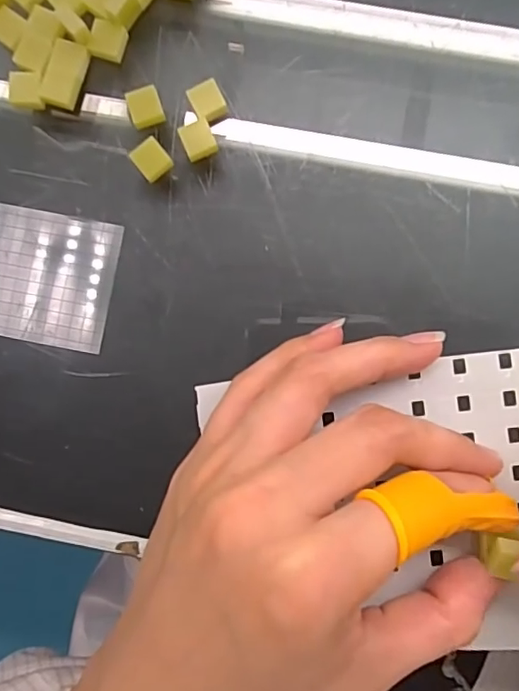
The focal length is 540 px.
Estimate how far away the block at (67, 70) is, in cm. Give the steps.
Edges: (76, 42), (54, 107)
Real size ≈ 2.2 cm
Size in pixels = √((76 − 54)² + (107 − 42)²) = 69 px
Depth = focal length × real size ÷ size in pixels = 540 × 2.2 ÷ 69 = 17.2 cm
